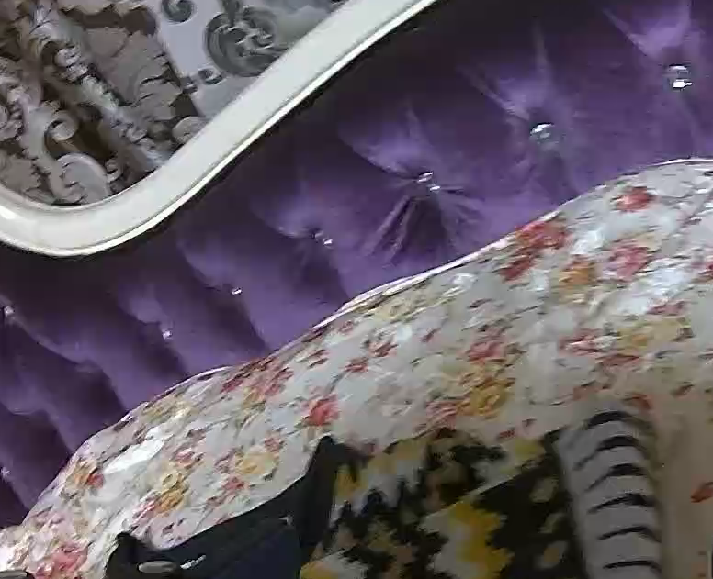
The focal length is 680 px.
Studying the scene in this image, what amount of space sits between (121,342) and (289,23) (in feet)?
1.104

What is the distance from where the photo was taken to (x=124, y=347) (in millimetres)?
642

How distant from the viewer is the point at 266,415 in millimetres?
449

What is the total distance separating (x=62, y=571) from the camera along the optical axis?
46.7 centimetres

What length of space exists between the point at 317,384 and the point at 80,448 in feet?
1.099

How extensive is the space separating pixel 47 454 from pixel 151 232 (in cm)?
29.4

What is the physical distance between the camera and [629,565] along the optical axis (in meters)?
0.179

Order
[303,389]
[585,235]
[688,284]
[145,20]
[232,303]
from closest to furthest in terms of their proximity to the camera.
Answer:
[688,284], [585,235], [303,389], [145,20], [232,303]

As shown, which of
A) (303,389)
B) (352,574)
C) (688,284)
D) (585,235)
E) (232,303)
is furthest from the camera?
(232,303)

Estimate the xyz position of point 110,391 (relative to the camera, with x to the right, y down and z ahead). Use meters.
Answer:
(-0.254, 0.095, 0.664)

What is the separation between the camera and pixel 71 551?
0.480 meters

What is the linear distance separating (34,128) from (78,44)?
0.334 ft

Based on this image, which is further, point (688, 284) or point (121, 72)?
point (121, 72)

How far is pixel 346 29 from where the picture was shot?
1.548 ft

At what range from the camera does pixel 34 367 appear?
665mm

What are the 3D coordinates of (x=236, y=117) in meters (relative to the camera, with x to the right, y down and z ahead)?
(-0.099, -0.137, 0.534)

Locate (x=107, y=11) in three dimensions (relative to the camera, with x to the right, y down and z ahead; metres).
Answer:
(-0.215, -0.230, 0.511)

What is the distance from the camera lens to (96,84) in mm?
644

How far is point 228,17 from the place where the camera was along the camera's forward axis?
48.4 cm

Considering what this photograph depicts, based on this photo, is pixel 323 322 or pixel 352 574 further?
pixel 323 322

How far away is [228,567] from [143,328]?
0.559 metres

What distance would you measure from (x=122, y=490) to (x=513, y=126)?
0.396 m

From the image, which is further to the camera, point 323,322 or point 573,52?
point 323,322
